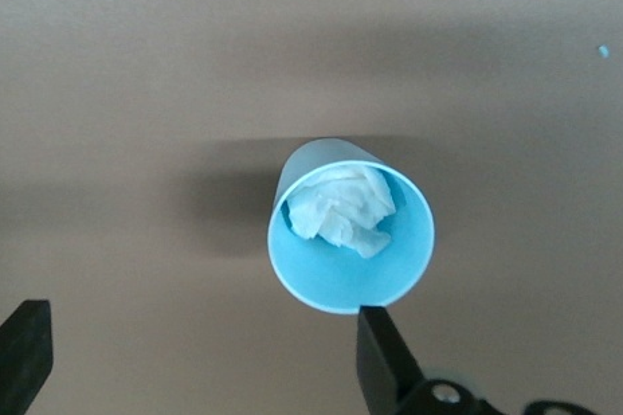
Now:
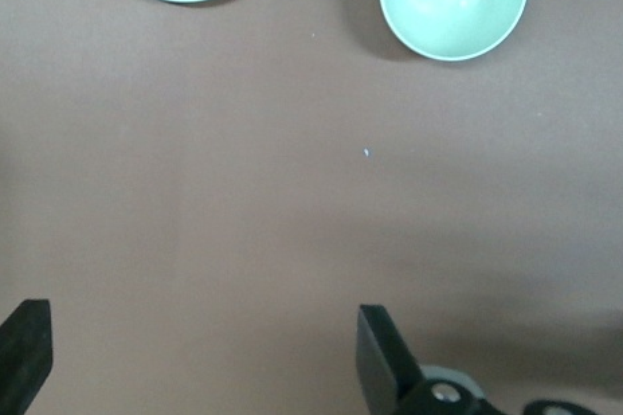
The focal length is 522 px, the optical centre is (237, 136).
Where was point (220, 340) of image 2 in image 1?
hidden
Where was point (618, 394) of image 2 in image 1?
out of view
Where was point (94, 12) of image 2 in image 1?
out of view
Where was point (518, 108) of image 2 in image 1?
out of view
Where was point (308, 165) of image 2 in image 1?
[496, 92]
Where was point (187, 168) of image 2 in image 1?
[281, 131]
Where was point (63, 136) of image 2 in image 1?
[54, 111]
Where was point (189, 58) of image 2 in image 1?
out of view
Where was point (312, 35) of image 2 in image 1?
out of view
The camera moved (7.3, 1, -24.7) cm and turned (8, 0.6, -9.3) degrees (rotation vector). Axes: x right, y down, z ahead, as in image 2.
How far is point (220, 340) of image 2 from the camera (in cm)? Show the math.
In image 1: hidden, so can't triangulate
Estimated depth ≈ 57.9 cm
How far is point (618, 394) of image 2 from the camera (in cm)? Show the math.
In image 1: out of view, so can't triangulate
Estimated depth ≈ 56.3 cm
